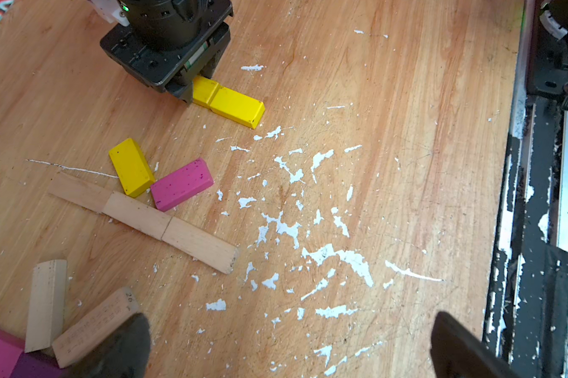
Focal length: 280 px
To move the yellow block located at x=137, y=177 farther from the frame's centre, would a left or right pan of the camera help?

right

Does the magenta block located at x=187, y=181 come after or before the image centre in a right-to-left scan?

after

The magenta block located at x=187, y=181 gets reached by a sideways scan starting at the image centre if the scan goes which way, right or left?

left

